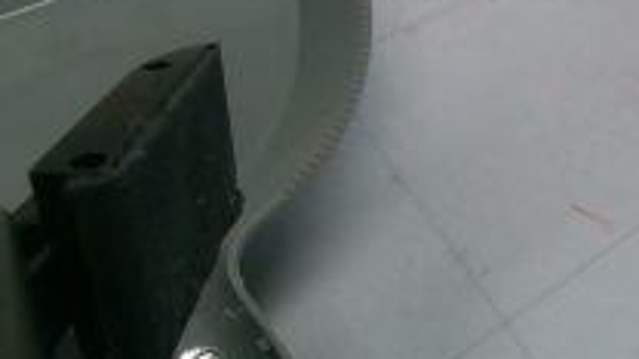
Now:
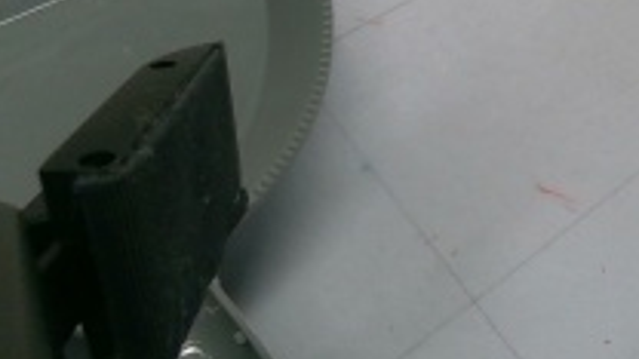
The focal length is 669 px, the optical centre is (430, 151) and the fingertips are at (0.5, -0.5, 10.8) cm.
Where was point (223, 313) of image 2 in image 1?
[246, 317]
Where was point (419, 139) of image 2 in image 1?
[452, 152]
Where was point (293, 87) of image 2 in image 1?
[323, 91]
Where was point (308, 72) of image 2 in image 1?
[342, 78]
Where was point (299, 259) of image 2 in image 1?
[324, 270]
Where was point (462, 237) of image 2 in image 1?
[493, 255]
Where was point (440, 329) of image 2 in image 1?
[469, 351]
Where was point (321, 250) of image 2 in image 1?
[347, 261]
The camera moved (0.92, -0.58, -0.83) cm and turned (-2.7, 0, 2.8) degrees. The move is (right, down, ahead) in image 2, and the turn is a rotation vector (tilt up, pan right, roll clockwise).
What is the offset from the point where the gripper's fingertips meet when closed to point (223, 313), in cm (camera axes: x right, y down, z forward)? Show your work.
Match in image 1: (246, 317)
Lens distortion: small
Corrected for the turn = (246, 317) rotated by (2.7, 0, -2.8) degrees = (255, 293)
Parallax in x = 255 - 223 = 32 px
Pixels from centre = 255 - 430 = -175 px
Depth = (focal length × move right - pixels from centre × move ahead) / parallax = (669 × 0.92 - (-175) × (-0.83)) / 32 = (615.48 - 145.25) / 32 = 470.23 / 32 = 14.7 cm
Right of the camera = (x - centre x) × depth / focal length = (223 - 430) × 14.7 / 669 = -4.5 cm
Down from the camera = (y - centre y) × depth / focal length = (313 - 151) × 14.7 / 669 = 3.6 cm
Offset = (right, down, depth) - fingertips = (-4.5, 3.6, 14.7) - (0.5, -0.5, 10.8) = (-5.0, 4.1, 3.9) cm
Between the fingers? no
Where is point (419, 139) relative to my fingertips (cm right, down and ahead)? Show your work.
Match in image 1: (452, 152)
Lens distortion: small
Corrected for the turn = (452, 152) rotated by (2.7, 0, -2.8) degrees = (451, 119)
Parallax in x = 451 - 419 = 32 px
Pixels from centre = 451 - 430 = 21 px
Depth = (focal length × move right - pixels from centre × move ahead) / parallax = (669 × 0.92 - 21 × (-0.83)) / 32 = (615.48 - (-17.43)) / 32 = 632.91 / 32 = 19.8 cm
Right of the camera = (x - centre x) × depth / focal length = (419 - 430) × 19.8 / 669 = -0.3 cm
Down from the camera = (y - centre y) × depth / focal length = (139 - 151) × 19.8 / 669 = -0.4 cm
Offset = (right, down, depth) - fingertips = (-0.3, -0.4, 19.8) - (0.5, -0.5, 10.8) = (-0.8, 0.1, 9.0) cm
Between the fingers? no
